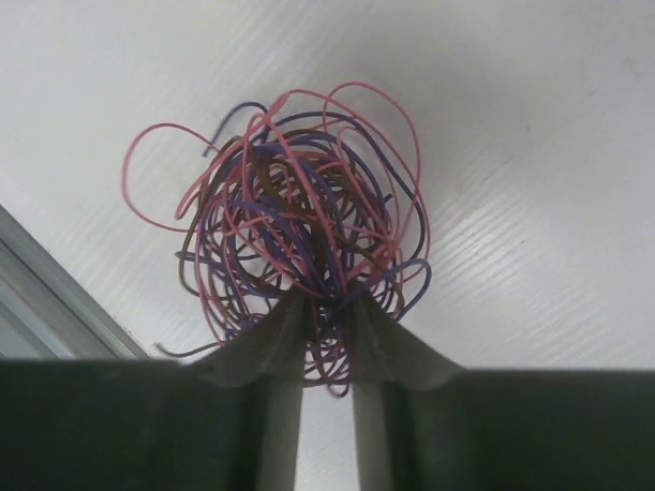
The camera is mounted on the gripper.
Question: Could you figure out which of pixel (51, 53) and pixel (557, 65) is farther away?
Answer: pixel (51, 53)

Question: Which one's further back, pixel (390, 325) or pixel (448, 61)?
Answer: pixel (448, 61)

Question: Compute the norm of the vector from pixel (375, 32) to pixel (51, 53). Use centimetres.
Answer: 15.8

Question: Depth estimate for pixel (590, 344), please. Use centimetres.
Answer: 20.3

